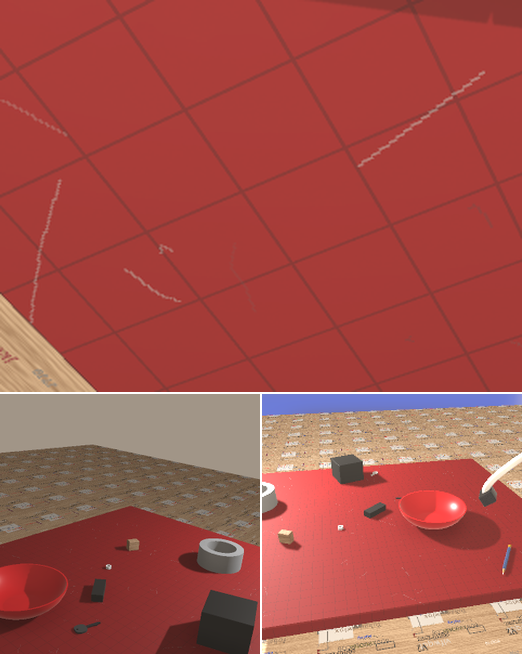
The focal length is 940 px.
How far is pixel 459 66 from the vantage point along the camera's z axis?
0.537 ft

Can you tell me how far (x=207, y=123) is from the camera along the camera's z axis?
0.556 ft

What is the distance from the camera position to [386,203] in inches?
7.19

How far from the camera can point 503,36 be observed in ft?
0.525

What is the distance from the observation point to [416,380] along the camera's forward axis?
8.51 inches

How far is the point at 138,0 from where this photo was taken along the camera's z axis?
0.503 ft

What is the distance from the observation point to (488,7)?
156 mm

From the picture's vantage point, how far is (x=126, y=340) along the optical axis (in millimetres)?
205

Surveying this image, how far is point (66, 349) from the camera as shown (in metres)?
0.207
